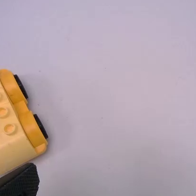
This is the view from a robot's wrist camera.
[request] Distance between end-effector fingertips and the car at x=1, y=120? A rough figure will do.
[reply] about 120 millimeters
